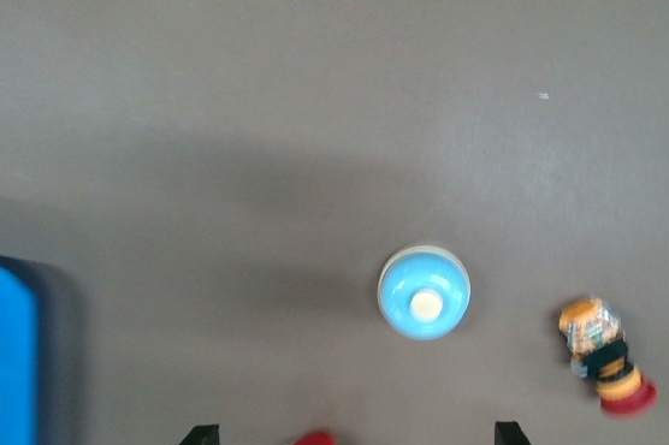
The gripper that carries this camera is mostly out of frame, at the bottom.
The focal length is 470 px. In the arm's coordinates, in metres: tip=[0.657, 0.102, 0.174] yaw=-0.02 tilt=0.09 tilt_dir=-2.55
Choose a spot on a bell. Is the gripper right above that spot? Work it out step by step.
Bell: at (424, 291)
Going straight down, the gripper lands at: (385, 313)
Gap right in the picture ~ 0.026 m
Gap up in the picture ~ 0.019 m
Picture right, in the arm's axes = (cos(yaw), sin(yaw)) = (cos(-0.02), sin(-0.02)) = (1.000, -0.020)
Picture up, in the arm's axes = (-sin(yaw), cos(yaw)) = (0.020, 1.000)
Move = gap right * picture right + gap up * picture up = 0.026 * (1.000, -0.020) + 0.019 * (0.020, 1.000) = (0.026, 0.018) m
New position = tip + move = (0.657, 0.102) + (0.026, 0.018) = (0.683, 0.120) m
Length of the move = sqrt(0.026**2 + 0.018**2) = 0.032 m
Lined up (within 0.02 m)? 0.032 >= 0.02, so no
